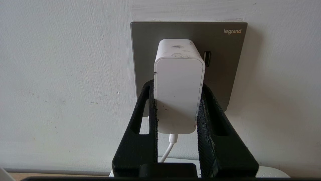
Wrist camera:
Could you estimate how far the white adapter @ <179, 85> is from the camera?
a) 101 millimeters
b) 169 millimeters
a
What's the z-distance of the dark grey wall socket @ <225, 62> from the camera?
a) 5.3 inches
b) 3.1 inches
a
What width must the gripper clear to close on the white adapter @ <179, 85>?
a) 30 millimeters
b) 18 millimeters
a
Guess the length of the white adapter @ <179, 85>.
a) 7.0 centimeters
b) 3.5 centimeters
a
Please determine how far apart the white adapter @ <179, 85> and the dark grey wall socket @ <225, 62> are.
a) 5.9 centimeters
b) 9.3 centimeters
a
